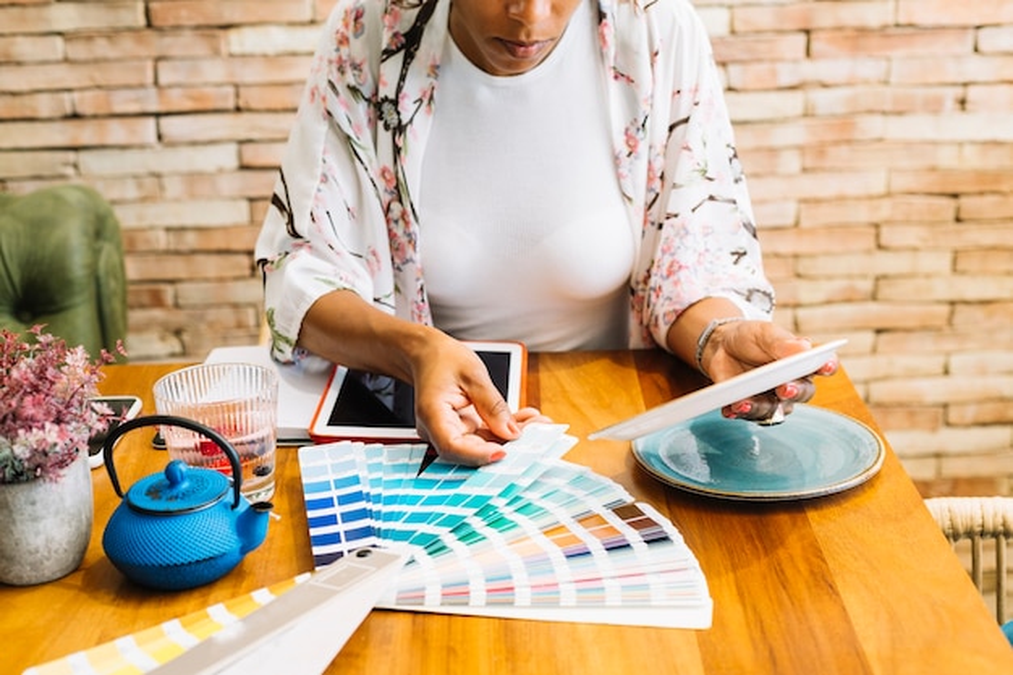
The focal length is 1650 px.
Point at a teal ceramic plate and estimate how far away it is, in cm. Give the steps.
Location: (762, 457)
Opposite edges: (636, 457), (882, 454)
Size in the image = √((882 - 636)² + (457 - 454)²) = 246 px
Real size ≈ 22.0 cm
Distance from the camera = focal length · real size / size in the image = 1650 · 22.0 / 246 = 147.6 cm
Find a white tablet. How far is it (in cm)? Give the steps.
Location: (720, 392)
Opposite edges: (588, 437), (847, 340)
Size in the image = √((847 - 588)² + (437 - 340)²) = 277 px
Real size ≈ 22.6 cm
Distance from the camera = focal length · real size / size in the image = 1650 · 22.6 / 277 = 134.6 cm
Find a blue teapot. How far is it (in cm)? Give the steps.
Location: (180, 517)
Opposite edges: (104, 442), (233, 567)
Size in the image = √((233 - 104)² + (567 - 442)²) = 180 px
Real size ≈ 14.0 cm
Distance from the camera = focal length · real size / size in the image = 1650 · 14.0 / 180 = 128.3 cm
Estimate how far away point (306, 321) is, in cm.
171.2
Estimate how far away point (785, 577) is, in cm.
129.9
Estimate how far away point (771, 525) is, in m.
1.376
